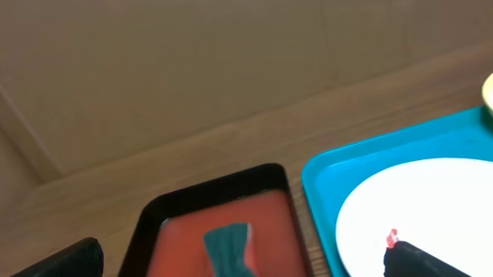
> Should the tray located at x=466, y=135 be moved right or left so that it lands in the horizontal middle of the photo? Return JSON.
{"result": "left"}
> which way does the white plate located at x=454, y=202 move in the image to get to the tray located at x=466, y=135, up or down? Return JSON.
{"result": "up"}
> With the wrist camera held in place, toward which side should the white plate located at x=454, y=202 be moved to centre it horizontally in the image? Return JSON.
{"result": "left"}
